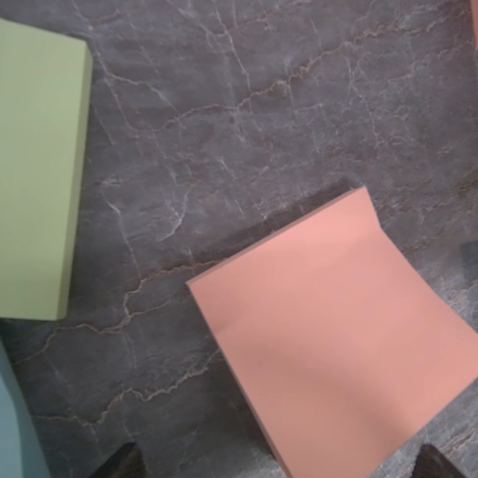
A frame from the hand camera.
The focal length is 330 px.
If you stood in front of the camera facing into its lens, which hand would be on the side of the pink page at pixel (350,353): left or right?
left
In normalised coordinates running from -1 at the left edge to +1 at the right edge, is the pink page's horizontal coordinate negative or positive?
positive
